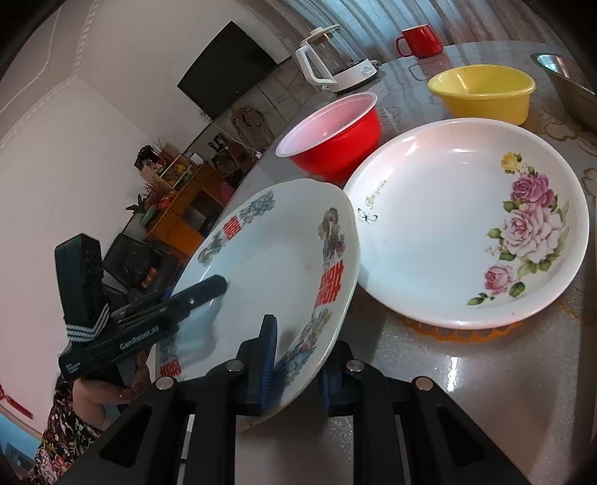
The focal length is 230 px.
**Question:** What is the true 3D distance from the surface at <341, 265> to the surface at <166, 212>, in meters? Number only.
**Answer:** 2.740

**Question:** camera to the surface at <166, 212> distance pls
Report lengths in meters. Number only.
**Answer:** 2.337

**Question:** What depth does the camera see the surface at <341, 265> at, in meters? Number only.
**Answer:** 0.104

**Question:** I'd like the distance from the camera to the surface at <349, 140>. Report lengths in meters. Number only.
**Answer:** 0.189

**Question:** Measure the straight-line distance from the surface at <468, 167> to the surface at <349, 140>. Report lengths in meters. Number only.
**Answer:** 0.110

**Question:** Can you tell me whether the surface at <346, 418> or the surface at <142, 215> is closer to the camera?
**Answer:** surface at <346, 418>

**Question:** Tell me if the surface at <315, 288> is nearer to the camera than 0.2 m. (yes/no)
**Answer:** yes

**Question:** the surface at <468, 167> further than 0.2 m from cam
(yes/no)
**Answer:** no

